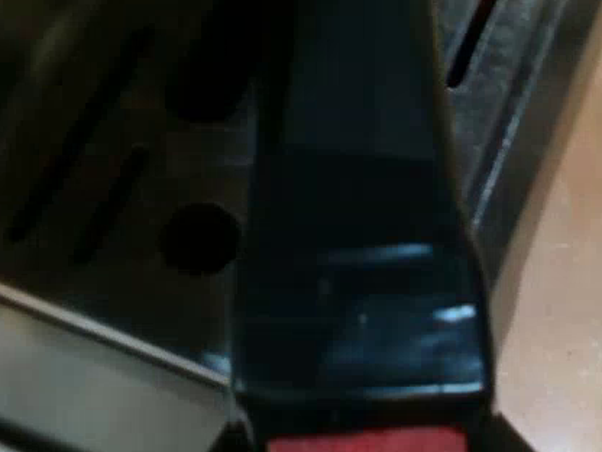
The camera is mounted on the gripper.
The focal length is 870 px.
camera proximity the point at (572, 386) vs the point at (190, 171) = The point at (190, 171)
measured depth of the red-tipped handle seen at (352, 262) = 3.5 inches
the point at (172, 396) / the red-tipped handle seen at (352, 262) distance = 4.4 inches
the point at (172, 396) distance from viewpoint = 7.4 inches
the point at (106, 388) or the point at (32, 42) farther away = The point at (32, 42)
